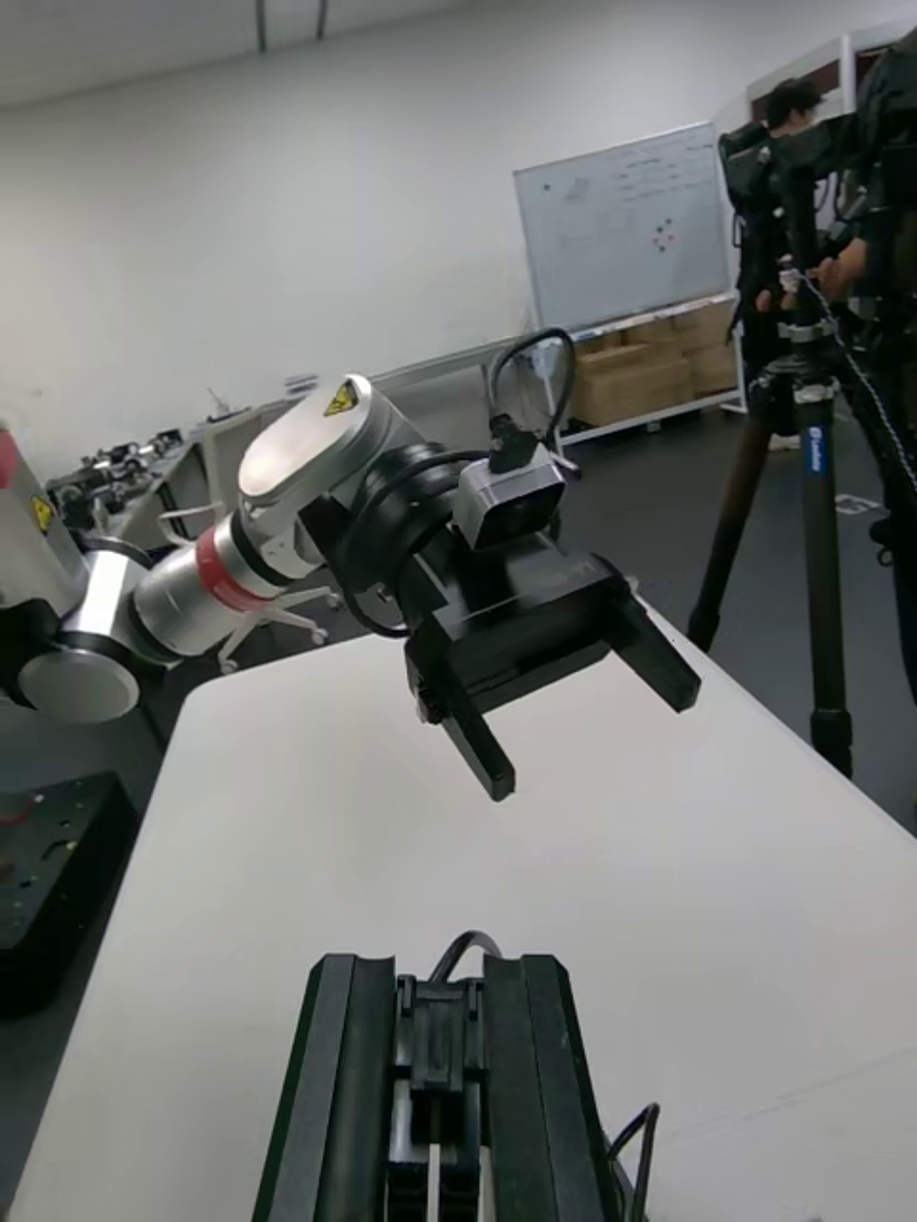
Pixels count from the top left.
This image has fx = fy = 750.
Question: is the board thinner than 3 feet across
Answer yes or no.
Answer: no

